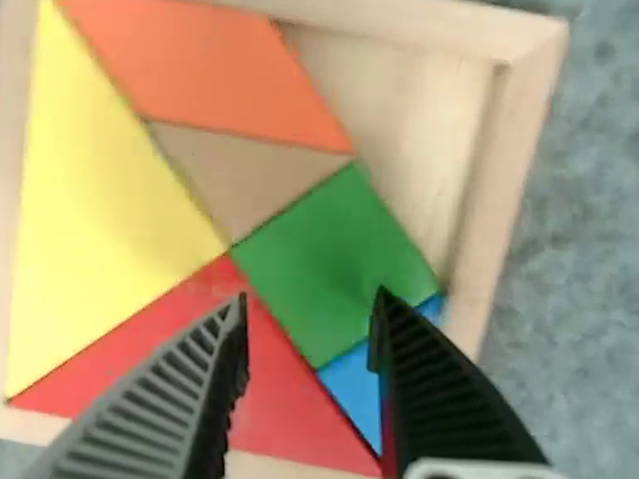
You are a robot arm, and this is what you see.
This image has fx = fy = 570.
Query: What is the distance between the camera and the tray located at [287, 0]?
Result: 0.112 m.
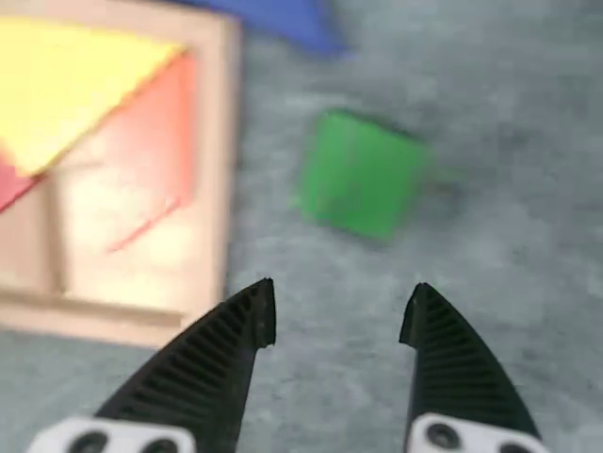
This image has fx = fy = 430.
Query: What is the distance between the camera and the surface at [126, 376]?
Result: 0.189 m.
